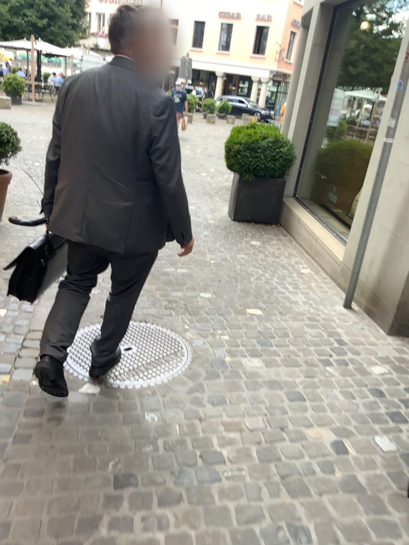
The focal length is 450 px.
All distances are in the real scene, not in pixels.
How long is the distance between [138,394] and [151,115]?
1275 mm

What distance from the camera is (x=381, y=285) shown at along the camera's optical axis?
10.5 feet

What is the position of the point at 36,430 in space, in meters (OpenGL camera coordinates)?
(-0.68, -0.67, -1.84)

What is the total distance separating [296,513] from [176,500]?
42cm

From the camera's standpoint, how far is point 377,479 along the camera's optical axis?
5.81 ft

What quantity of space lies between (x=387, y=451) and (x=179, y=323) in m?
1.43

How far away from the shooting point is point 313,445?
75.7 inches

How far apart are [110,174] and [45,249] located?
0.55 m

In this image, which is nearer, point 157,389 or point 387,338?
point 157,389

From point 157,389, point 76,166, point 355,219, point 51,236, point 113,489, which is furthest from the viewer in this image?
point 355,219

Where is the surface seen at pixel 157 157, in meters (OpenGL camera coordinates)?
(-0.18, 0.42, -1.72)

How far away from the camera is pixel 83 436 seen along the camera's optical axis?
1.83 m

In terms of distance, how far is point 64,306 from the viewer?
1.99 m

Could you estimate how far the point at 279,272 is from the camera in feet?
13.3

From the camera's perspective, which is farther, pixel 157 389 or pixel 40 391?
pixel 157 389

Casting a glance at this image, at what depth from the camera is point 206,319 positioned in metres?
3.01

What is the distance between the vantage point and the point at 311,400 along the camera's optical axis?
2.23 metres

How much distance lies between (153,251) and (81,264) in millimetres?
335

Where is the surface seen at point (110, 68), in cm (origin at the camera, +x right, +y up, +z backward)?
(-34, 74, -167)

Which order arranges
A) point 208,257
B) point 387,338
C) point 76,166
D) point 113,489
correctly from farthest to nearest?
point 208,257 > point 387,338 > point 76,166 > point 113,489

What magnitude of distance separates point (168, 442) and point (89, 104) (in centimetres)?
136

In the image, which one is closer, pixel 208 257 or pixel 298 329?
pixel 298 329

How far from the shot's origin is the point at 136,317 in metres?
2.96
